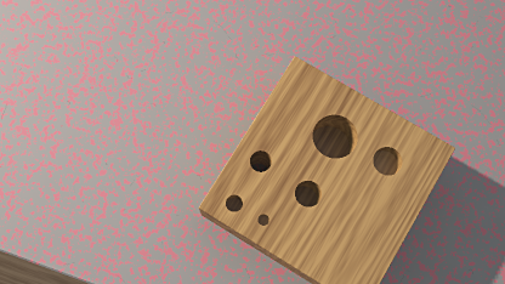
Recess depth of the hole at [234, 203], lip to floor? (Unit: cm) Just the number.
1.9
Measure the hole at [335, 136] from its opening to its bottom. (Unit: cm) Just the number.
4.2
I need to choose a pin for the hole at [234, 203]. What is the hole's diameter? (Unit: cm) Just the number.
1.7
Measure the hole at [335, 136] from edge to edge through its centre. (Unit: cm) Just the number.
4.5
